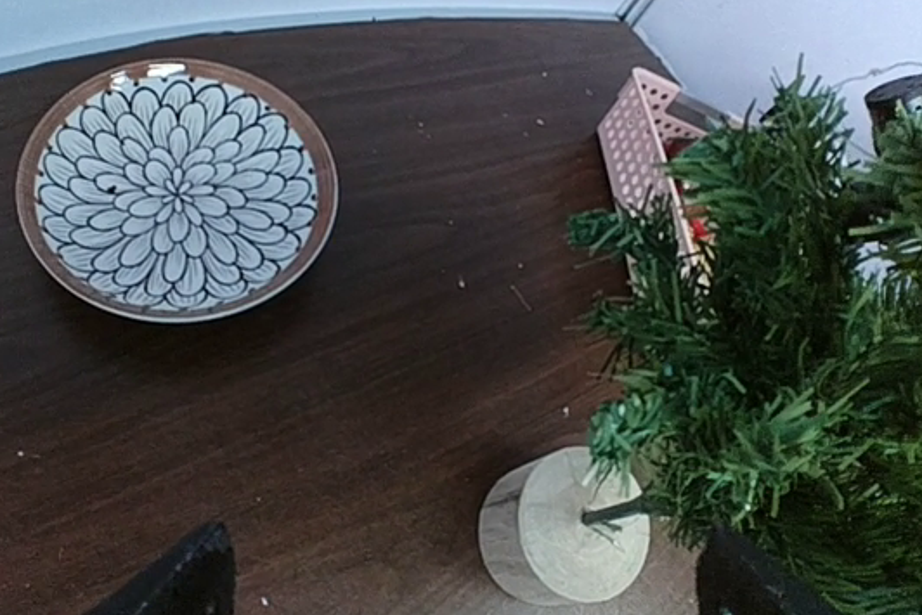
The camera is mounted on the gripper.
Which side of the tree is its near side to the gripper, left or right, as the camera sees it?

Left.

To slip past the blue-and-white patterned plate near (179,187) without contact, should the gripper travel along the right or left part of the frame?

Right.

Sliding the camera sideways to centre the blue-and-white patterned plate near (179,187), which way should it move, left or right?

Left.

To push the tree out of the shot without it ever being centred, should the camera turn right or left?

Left.

